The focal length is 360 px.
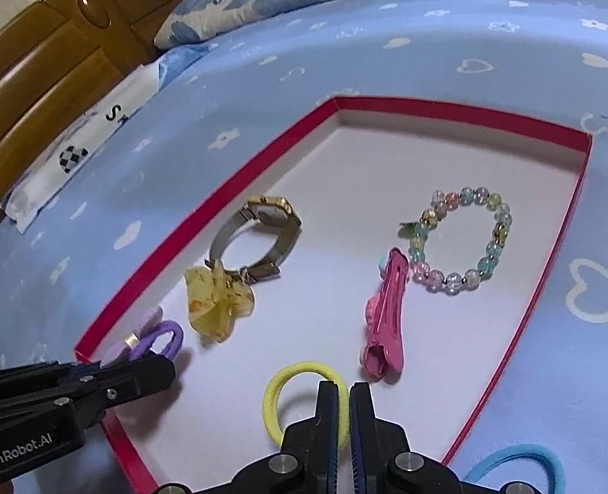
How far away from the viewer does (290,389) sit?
0.503 ft

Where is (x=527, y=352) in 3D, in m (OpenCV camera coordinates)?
(0.091, 0.041, 0.123)

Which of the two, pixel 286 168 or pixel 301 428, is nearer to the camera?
pixel 301 428

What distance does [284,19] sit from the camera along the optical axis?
0.816 m

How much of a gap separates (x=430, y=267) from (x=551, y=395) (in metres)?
0.085

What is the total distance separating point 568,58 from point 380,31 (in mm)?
289

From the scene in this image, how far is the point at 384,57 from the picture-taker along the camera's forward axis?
390mm

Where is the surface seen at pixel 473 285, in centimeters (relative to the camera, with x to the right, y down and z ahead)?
(7.9, 1.7, 15.4)

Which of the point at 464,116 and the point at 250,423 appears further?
the point at 464,116

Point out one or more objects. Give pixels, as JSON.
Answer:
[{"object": "yellow elastic ring", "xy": [298, 404]}]

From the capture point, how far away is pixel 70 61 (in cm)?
94.4

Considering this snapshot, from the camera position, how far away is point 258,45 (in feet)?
2.283

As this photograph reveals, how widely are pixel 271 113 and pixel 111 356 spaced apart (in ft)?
1.038

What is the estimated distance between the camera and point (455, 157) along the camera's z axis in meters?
0.222

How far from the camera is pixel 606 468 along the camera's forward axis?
0.076 m

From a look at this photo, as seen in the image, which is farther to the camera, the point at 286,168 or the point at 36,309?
the point at 36,309

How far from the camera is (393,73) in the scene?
0.349m

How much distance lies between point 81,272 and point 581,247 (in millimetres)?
429
